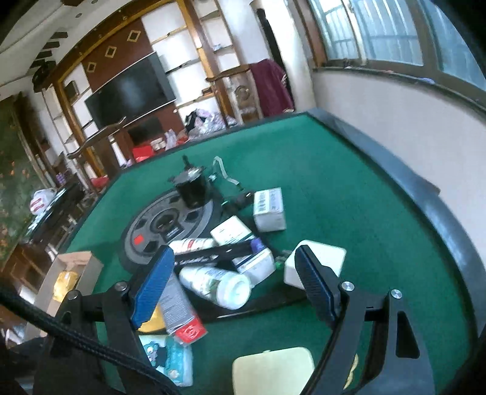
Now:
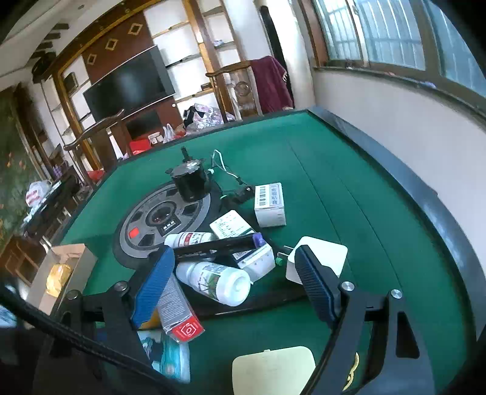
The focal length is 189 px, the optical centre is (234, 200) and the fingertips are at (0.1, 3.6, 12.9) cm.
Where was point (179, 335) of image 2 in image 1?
[182, 337]
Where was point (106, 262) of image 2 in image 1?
[112, 269]
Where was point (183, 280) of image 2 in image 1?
[185, 285]
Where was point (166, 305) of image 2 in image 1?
[169, 309]
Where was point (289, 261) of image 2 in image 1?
[287, 266]
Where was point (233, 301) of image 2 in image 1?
[234, 305]
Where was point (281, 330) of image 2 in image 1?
[280, 332]
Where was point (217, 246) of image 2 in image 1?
[218, 252]
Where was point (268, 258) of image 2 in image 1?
[266, 262]
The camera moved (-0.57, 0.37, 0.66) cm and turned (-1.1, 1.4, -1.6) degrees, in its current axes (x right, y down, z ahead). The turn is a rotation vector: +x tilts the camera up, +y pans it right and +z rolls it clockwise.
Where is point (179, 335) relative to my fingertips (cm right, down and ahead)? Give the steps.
In image 1: (182, 337)
Lens distortion: too large to triangulate
Estimated depth ≈ 11.5 cm
Right of the camera ≈ -4.3 cm
Down from the camera ≈ 10.5 cm
From the fingertips = (right, down, depth) − fingertips = (-4.3, 10.5, 11.5) − (0.1, 3.6, 12.9) = (-4.4, 6.9, -1.4) cm
Between the fingers? no
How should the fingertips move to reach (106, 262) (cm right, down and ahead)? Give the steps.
In image 1: (112, 269)
Lens distortion: too large to triangulate
Estimated depth ≈ 25.8 cm
Right of the camera ≈ -22.1 cm
Down from the camera ≈ 10.8 cm
From the fingertips = (right, down, depth) − fingertips = (-22.1, 10.8, 25.8) − (0.1, 3.6, 12.9) = (-22.2, 7.2, 12.9) cm
Between the fingers? no
